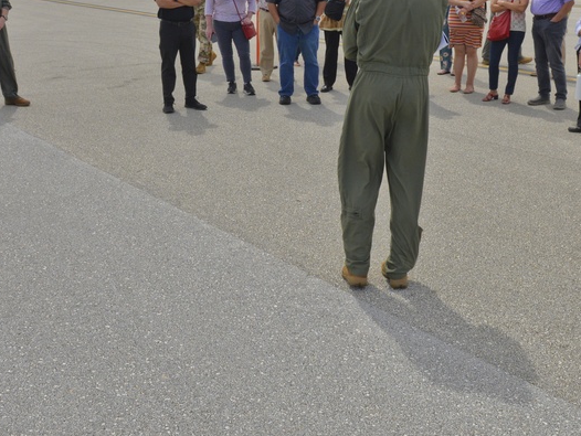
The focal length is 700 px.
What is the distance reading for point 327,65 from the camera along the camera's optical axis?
32.2 feet

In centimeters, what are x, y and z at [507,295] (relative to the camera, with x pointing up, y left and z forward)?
(-45, -127, 414)

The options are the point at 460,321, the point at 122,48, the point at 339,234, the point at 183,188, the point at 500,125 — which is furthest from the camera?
the point at 122,48

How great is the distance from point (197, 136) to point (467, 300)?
4.28 metres

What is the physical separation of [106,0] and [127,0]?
0.72 m

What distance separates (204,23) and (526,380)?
31.3ft

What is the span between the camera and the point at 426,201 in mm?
5708

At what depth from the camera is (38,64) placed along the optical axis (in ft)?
39.2

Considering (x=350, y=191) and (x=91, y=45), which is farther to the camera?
(x=91, y=45)

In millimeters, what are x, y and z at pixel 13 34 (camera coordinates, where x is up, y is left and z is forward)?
(4081, 6146, 15436)

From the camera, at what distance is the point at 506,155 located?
22.7 feet

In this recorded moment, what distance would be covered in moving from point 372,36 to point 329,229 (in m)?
1.73

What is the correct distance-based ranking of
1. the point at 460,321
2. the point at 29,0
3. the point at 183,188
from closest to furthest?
the point at 460,321
the point at 183,188
the point at 29,0

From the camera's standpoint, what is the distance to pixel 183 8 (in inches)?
332

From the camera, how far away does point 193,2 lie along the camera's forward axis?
8.34 m

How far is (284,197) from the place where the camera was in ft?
18.9

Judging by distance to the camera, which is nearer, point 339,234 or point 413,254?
point 413,254

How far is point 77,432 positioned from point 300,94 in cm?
735

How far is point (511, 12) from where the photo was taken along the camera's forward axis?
875cm

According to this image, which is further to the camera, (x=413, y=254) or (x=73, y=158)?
(x=73, y=158)

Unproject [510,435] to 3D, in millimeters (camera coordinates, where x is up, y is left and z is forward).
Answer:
(-887, -902, 2935)

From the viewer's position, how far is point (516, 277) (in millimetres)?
4362

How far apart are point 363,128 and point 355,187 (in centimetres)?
35
